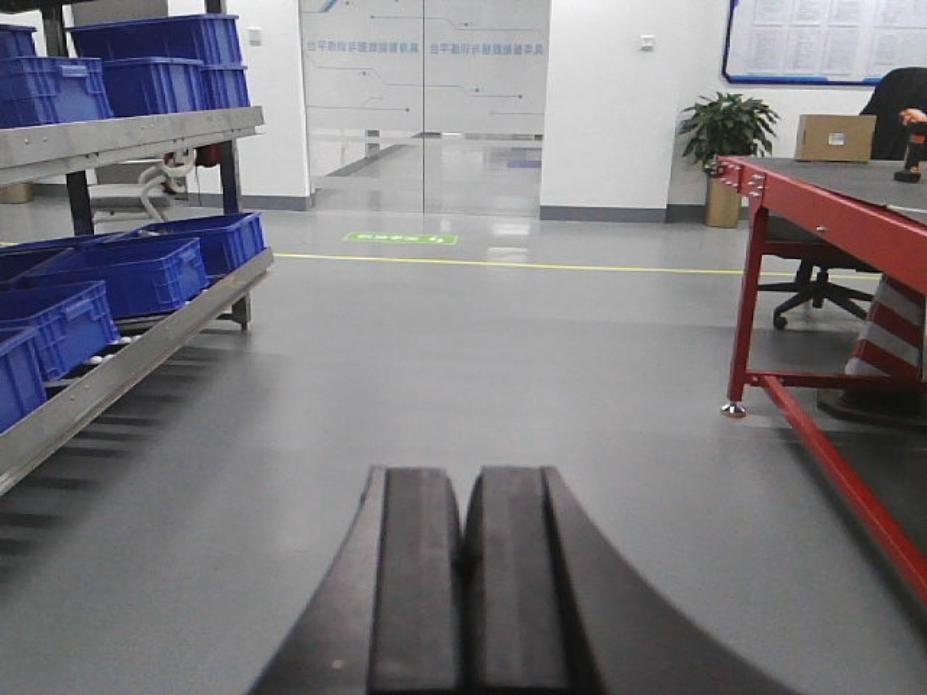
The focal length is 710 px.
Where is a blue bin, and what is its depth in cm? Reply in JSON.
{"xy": [21, 382], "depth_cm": 142.1}
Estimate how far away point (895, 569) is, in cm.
154.7
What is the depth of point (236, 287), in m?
2.44
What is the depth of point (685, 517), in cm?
173.5
